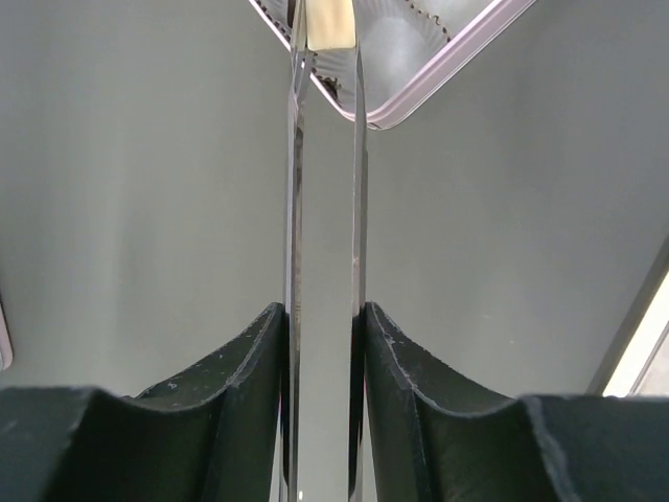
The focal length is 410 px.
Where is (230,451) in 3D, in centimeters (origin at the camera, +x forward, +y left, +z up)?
(6.3, 1.6, -3.0)

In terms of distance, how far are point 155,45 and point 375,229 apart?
0.667 feet

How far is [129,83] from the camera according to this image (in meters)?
0.298

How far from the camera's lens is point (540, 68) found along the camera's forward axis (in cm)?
22.4

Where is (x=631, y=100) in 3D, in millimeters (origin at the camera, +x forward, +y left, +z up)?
(215, -158, 82)

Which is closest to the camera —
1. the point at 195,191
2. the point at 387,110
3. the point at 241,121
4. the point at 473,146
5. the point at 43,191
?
the point at 387,110

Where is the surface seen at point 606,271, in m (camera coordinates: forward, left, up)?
(0.234, -0.157, -0.010)

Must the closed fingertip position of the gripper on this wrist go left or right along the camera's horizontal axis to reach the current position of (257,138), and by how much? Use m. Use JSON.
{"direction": "left", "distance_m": 0.048}

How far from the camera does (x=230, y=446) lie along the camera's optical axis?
0.063 meters

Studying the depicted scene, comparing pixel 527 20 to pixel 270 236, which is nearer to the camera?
pixel 527 20

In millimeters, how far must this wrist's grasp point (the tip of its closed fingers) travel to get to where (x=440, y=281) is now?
134

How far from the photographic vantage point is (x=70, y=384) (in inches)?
14.83

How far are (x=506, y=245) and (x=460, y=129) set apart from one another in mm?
75

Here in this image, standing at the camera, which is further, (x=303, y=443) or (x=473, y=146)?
(x=303, y=443)

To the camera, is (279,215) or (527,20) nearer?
(527,20)

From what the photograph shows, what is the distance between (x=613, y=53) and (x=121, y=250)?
13.95 inches

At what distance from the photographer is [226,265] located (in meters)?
0.304

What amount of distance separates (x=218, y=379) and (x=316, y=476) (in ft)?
0.924

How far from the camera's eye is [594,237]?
232 millimetres

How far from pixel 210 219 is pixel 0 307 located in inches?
9.81

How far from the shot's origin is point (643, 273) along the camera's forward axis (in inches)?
9.00

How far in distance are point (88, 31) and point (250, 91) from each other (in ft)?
0.460

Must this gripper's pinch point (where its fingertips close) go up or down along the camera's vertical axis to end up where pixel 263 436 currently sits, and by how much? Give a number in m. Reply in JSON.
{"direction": "down", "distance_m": 0.021}

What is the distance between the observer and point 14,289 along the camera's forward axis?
0.373m

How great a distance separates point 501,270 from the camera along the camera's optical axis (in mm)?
250

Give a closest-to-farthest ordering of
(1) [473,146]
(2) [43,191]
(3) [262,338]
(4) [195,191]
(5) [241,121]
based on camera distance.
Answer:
(3) [262,338] < (1) [473,146] < (5) [241,121] < (4) [195,191] < (2) [43,191]

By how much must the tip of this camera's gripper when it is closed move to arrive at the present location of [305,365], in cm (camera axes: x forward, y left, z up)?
(15.2, 1.7, -6.1)
